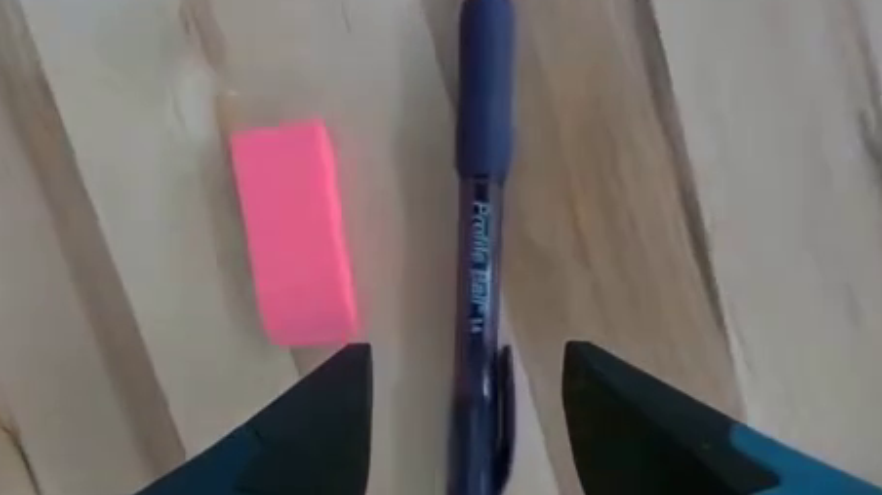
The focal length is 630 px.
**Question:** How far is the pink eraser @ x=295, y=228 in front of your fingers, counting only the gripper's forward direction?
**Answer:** 3.6 centimeters.

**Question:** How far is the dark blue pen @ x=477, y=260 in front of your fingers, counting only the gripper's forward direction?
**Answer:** 3.0 centimeters.

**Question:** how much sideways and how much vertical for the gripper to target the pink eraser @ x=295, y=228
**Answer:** Left: 3.7 centimeters, up: 1.4 centimeters.

